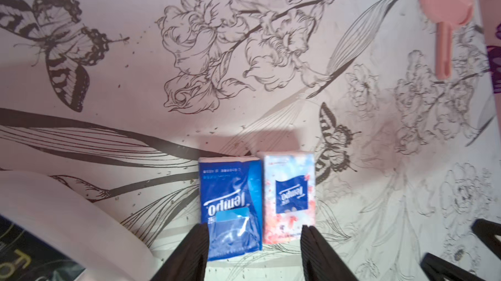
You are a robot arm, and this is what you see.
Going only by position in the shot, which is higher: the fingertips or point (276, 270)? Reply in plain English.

The fingertips are higher in the shot.

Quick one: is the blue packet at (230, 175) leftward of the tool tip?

yes

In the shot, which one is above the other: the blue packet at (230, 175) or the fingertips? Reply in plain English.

In the shot, the blue packet at (230, 175) is above the fingertips.

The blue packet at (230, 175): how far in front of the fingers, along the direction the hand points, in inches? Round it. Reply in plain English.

About 2 in along the axis.

